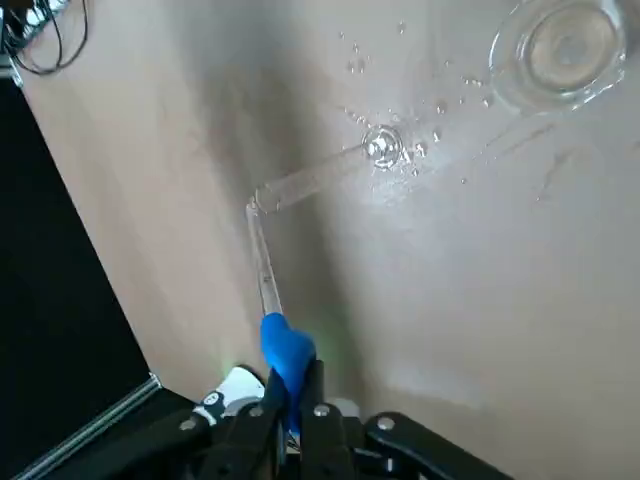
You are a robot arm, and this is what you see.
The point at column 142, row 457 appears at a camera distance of 3.5 inches.
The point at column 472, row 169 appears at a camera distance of 19.1 inches.
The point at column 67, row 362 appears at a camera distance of 51.3 inches.
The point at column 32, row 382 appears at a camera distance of 48.1 inches.
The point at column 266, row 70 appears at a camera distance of 24.2 inches.
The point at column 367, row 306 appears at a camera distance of 27.0 inches.
